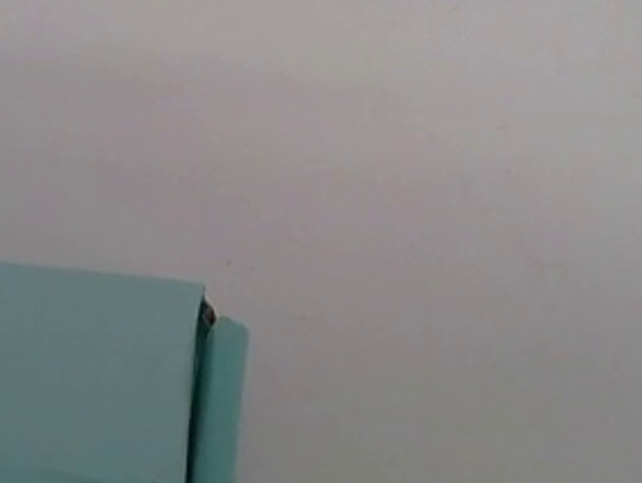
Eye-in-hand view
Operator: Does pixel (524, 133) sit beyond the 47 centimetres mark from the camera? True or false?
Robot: false
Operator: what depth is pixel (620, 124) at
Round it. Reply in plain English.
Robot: About 21 centimetres from the camera.
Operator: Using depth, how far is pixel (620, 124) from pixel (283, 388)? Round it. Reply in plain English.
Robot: Roughly 10 centimetres in a straight line.
